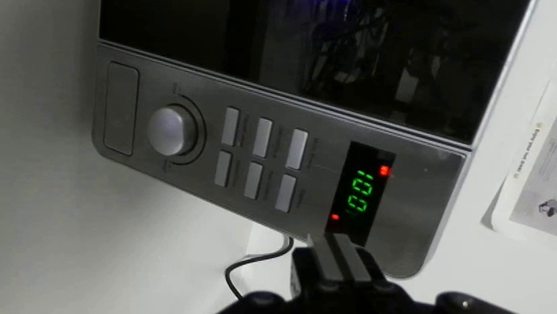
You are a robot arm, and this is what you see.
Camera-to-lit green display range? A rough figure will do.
27cm.

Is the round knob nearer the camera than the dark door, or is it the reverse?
The dark door.

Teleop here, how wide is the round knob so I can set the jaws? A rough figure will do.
3cm.

